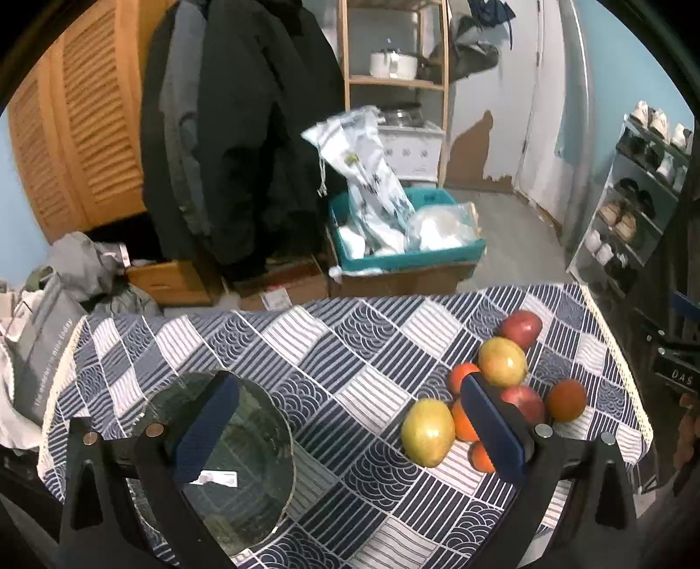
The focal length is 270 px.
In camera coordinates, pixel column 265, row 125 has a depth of 457 mm.
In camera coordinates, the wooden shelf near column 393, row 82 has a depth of 570 mm.
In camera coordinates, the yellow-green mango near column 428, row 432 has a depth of 253 mm.
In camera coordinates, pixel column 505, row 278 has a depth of 1031 mm.
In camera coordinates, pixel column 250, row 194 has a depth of 549 mm.
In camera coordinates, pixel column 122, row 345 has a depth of 368 mm.
